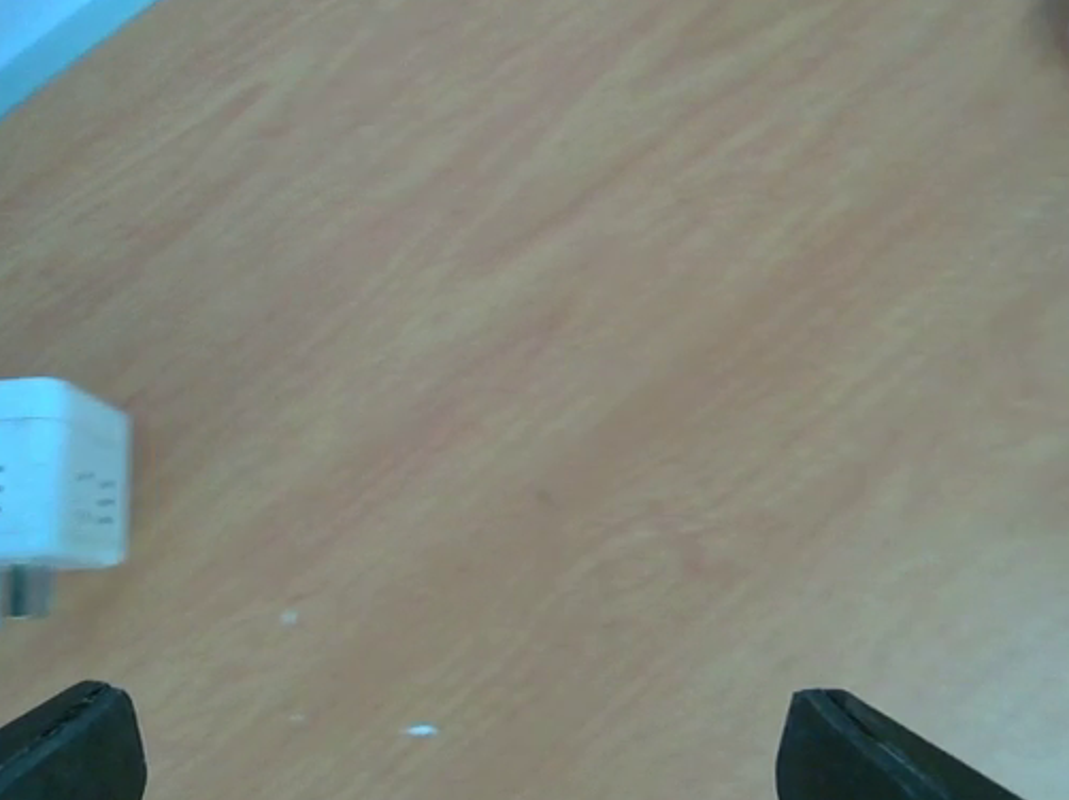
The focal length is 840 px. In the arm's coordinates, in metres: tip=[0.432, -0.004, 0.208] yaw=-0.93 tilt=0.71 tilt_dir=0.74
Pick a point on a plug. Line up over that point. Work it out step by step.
Plug: at (9, 471)
Going straight down, the gripper lands at: (508, 684)
Error right in the picture ~ -0.152 m
Error up in the picture ~ 0.062 m
Picture right, in the arm's axes = (cos(yaw), sin(yaw)) = (cos(-0.93), sin(-0.93)) = (0.598, -0.802)
Picture up, in the arm's axes = (-sin(yaw), cos(yaw)) = (0.802, 0.598)
Move = error right * picture right + error up * picture up = -0.152 * (0.598, -0.802) + 0.062 * (0.802, 0.598) = (-0.041, 0.159) m
New position = tip + move = (0.432, -0.004) + (-0.041, 0.159) = (0.391, 0.155) m
Length of the move = sqrt((-0.041)**2 + 0.159**2) = 0.164 m
Lined up to begin with (within 0.02 m)? 0.164 >= 0.02, so no
